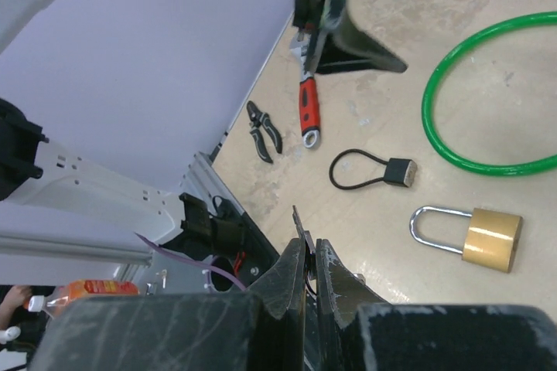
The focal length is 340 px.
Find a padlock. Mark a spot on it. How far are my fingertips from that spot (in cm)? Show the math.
Where the fingertips would meet: at (312, 249), depth ≈ 14.8 cm
Padlock: at (493, 231), depth ≈ 33.0 cm
Forward = object depth - fingertip depth = 33.0 - 14.8 = 18.2 cm
Right of the fingertips ≈ 17.7 cm
Down from the fingertips ≈ 1.5 cm
Total distance = √(forward² + right² + down²) = √(18.2² + 17.7² + 1.5²) = 25.4 cm
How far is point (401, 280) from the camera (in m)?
0.400
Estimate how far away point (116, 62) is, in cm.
61.8
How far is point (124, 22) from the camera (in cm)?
59.5
